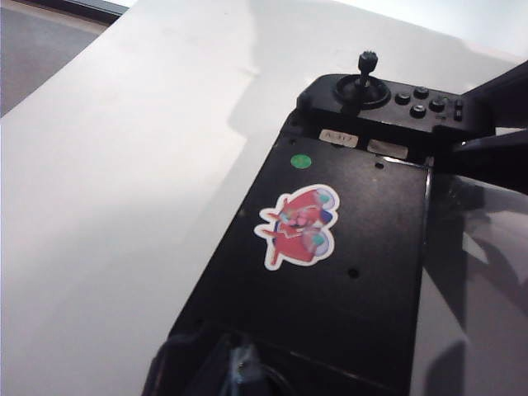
the pinkish-red sticker at pixel (x=299, y=227) forward distance from tips along the approach axis:
7 cm
sideways move to the pinkish-red sticker at pixel (x=299, y=227):
2 cm right
the remote control at pixel (x=329, y=273) separation from fingertips:
6 cm
